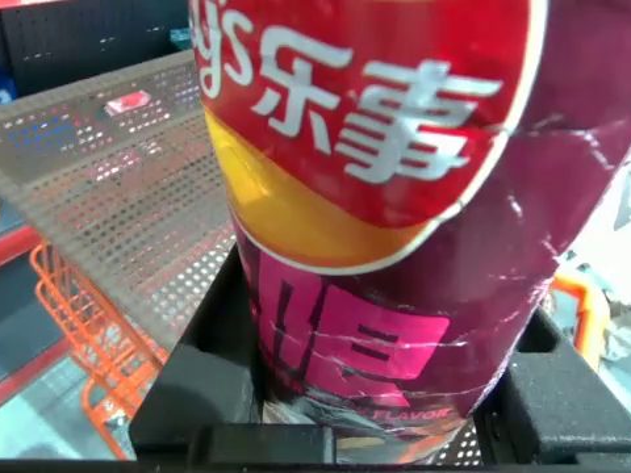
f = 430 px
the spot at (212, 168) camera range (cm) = 57.4
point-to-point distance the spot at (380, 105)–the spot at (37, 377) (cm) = 115.6
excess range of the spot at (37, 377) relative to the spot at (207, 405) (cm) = 89.2
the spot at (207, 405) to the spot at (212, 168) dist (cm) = 52.5
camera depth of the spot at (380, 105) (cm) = 4.4
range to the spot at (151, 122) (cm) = 55.3
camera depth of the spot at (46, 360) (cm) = 95.7
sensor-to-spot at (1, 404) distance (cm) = 91.4
